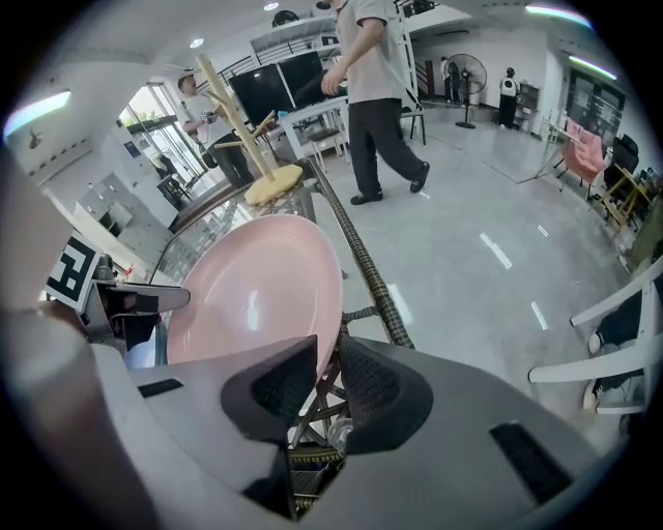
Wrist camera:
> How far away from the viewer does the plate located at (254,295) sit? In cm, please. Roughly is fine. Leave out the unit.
15
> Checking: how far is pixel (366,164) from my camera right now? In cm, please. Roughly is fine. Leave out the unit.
102
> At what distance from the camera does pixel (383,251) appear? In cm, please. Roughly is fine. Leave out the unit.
95
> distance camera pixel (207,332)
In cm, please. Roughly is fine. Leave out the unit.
14
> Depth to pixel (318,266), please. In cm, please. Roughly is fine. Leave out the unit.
14
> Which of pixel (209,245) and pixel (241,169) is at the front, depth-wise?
pixel (209,245)
